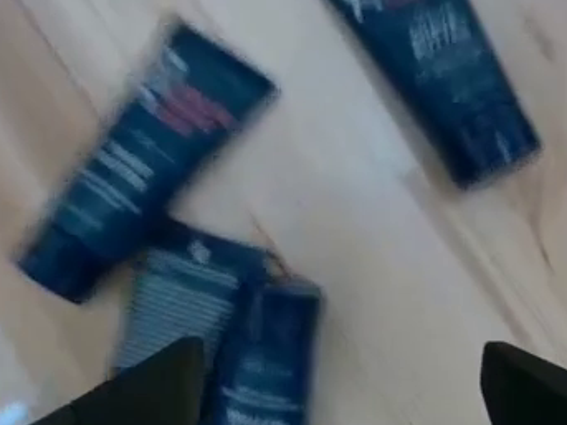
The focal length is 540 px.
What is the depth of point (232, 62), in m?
0.19
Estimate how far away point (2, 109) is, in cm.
20.5
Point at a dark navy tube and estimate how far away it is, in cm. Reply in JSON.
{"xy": [404, 9], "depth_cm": 17.7}
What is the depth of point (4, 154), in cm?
20.5
